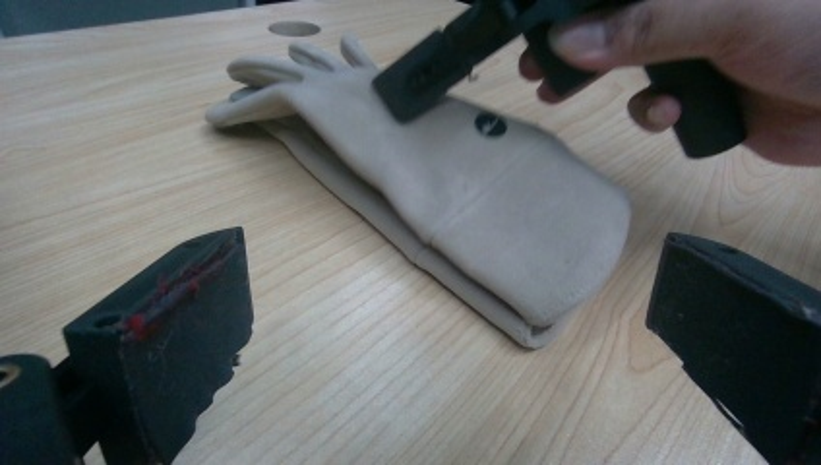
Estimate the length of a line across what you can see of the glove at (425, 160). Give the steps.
True size ≈ 7.0 cm
Edges: (377, 228), (466, 104)
Size in pixels = √((466 - 377)² + (228 - 104)²) = 153 px
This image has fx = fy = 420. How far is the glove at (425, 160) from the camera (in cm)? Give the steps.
Depth = focal length · true size / size in pixels = 420 · 7.0 / 153 = 19.2 cm
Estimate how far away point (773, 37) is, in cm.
13.2
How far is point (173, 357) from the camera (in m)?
0.063
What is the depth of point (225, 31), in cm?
38.7
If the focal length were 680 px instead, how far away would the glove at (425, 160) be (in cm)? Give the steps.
Depth = focal length · true size / size in pixels = 680 · 7.0 / 153 = 31.1 cm
